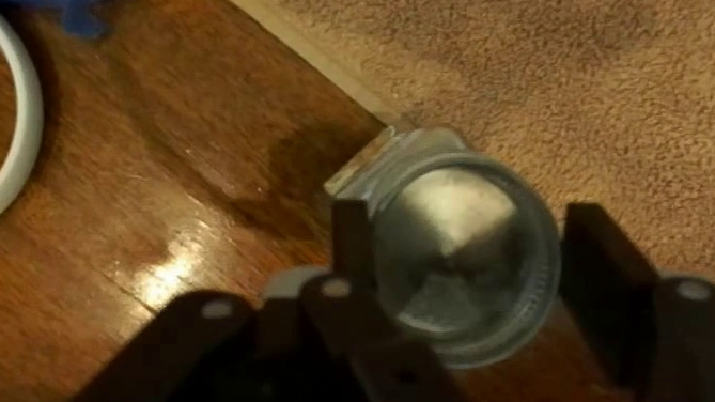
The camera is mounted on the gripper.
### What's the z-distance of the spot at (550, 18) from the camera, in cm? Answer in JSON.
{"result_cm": 28.8}

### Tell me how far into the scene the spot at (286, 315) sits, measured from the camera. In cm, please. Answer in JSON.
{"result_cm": 12.6}

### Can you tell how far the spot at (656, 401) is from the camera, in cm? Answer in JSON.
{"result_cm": 11.5}

